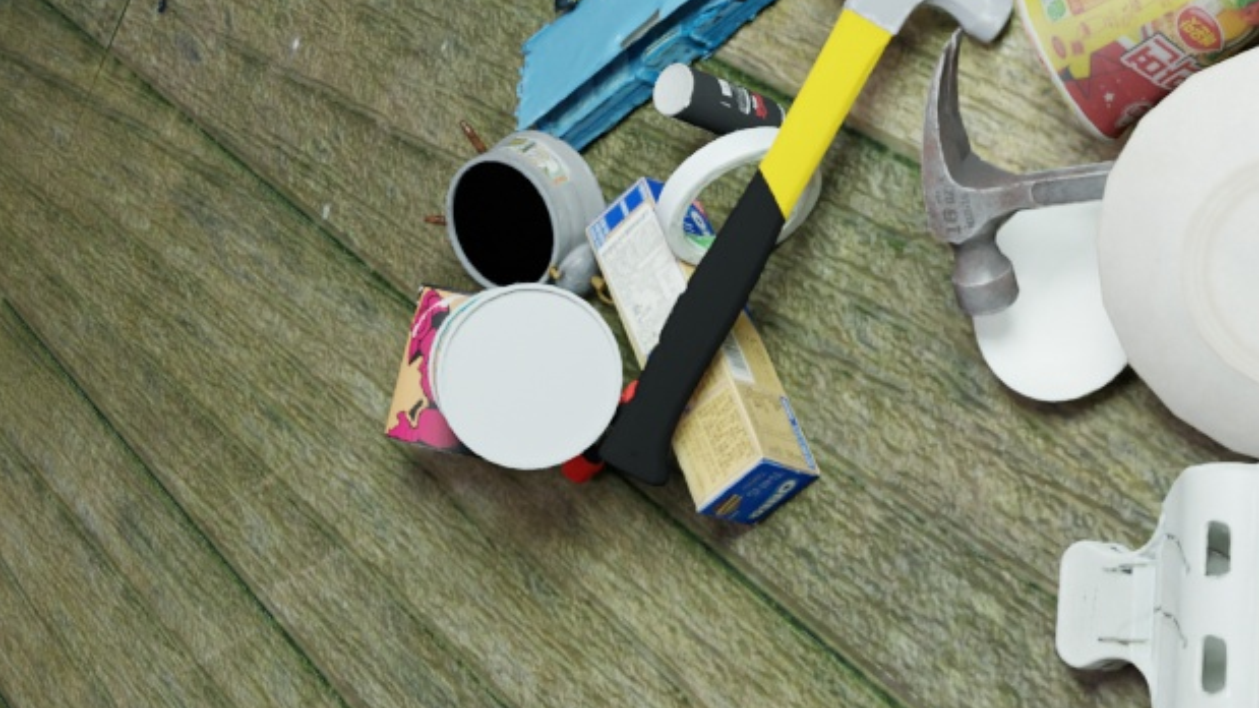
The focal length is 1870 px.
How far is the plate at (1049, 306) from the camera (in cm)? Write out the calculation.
Edge pixels: (1055, 206), (1053, 403)
Real size: about 9.8 cm
Size in the image = sqrt((1055 - 1053)^2 + (403 - 206)^2) = 197 px
Depth = focal length * real size / size in the image = 1870 * 9.8 / 197 = 93.0 cm
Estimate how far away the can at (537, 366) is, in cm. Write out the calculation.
Edge pixels: (428, 374), (623, 374)
Real size: about 11.3 cm
Size in the image = 623 - 428 = 195 px
Depth = focal length * real size / size in the image = 1870 * 11.3 / 195 = 108.4 cm
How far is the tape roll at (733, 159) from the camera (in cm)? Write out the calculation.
Edge pixels: (658, 222), (822, 178)
Real size: about 9.5 cm
Size in the image = sqrt((822 - 658)^2 + (222 - 178)^2) = 170 px
Depth = focal length * real size / size in the image = 1870 * 9.5 / 170 = 104.5 cm
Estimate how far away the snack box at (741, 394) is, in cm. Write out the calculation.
Edge pixels: (627, 190), (768, 515)
Real size: about 20.3 cm
Size in the image = sqrt((768 - 627)^2 + (515 - 190)^2) = 354 px
Depth = focal length * real size / size in the image = 1870 * 20.3 / 354 = 107.2 cm
